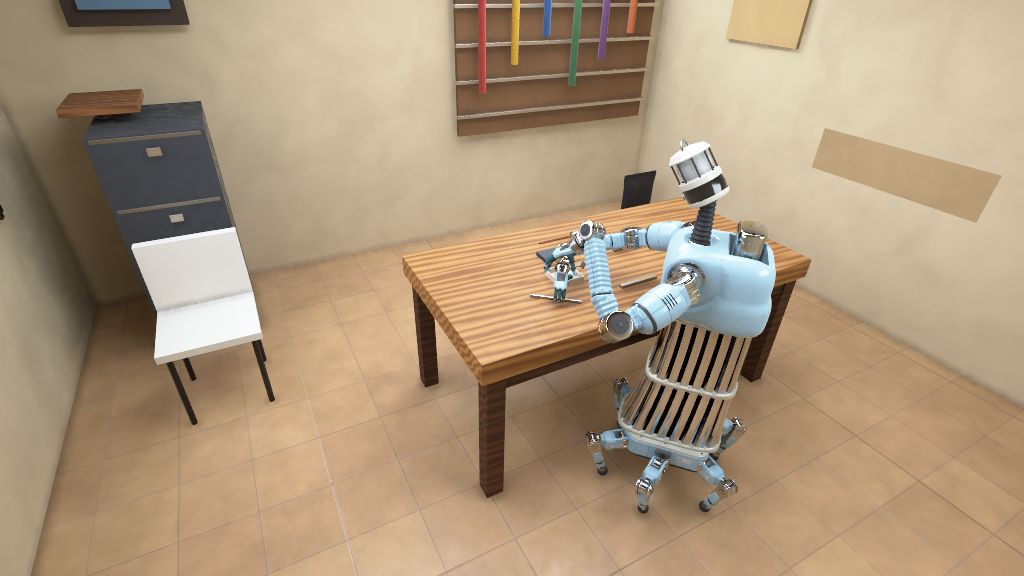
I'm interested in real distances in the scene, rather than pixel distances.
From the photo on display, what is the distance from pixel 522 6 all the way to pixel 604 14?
0.678m

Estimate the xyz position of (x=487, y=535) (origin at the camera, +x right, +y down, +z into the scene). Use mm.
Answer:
(-100, 1010, 2124)

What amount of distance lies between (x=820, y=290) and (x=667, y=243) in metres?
2.264

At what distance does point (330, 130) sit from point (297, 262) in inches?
40.42

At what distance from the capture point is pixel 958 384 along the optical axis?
2.984m

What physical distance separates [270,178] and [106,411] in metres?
1.704

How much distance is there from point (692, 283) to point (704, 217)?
0.262 metres

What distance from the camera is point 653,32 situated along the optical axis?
14.607 feet

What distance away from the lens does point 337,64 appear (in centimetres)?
342.0

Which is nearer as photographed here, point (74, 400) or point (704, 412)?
point (704, 412)

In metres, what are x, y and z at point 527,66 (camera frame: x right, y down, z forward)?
(0.118, -1.690, 3.971)

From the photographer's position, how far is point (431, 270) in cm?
238.7

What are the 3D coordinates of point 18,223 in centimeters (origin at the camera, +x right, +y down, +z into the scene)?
(-246.8, -32.3, 260.2)

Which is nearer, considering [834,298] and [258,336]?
[258,336]

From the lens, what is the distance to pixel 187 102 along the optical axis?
3034 millimetres

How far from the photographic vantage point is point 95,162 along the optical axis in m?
2.455

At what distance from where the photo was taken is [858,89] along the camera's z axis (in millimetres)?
3191

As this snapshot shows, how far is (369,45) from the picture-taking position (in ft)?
11.338

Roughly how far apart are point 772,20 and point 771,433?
108.29 inches

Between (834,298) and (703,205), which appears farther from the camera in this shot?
(834,298)

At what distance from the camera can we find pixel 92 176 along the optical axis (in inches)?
121.57

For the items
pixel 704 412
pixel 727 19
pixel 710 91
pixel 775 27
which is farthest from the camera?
pixel 710 91

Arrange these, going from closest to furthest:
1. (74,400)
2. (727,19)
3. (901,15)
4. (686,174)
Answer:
(686,174), (74,400), (901,15), (727,19)
